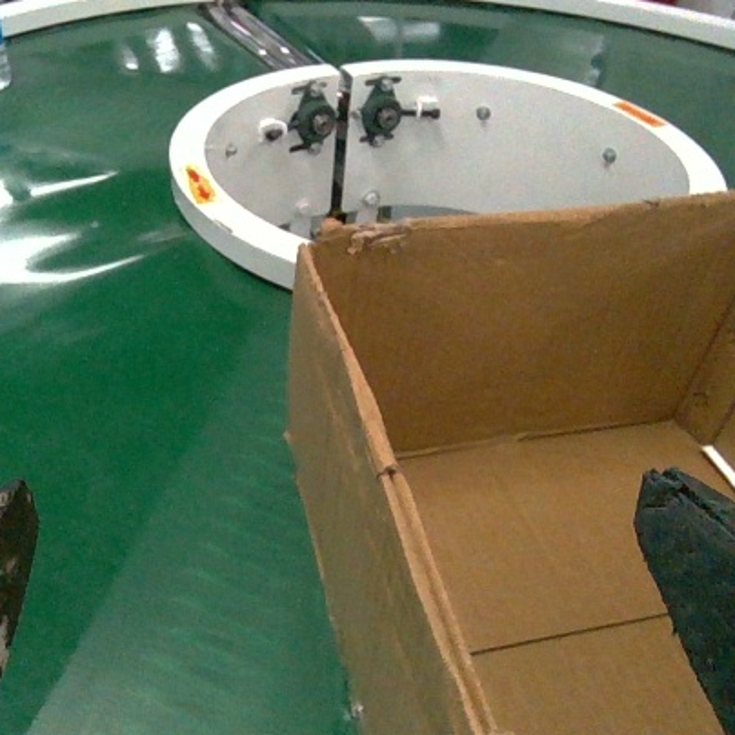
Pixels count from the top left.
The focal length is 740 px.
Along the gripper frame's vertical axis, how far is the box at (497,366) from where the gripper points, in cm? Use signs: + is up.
-19.3
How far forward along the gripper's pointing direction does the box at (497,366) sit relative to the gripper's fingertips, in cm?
33.0
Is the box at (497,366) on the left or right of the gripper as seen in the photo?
right
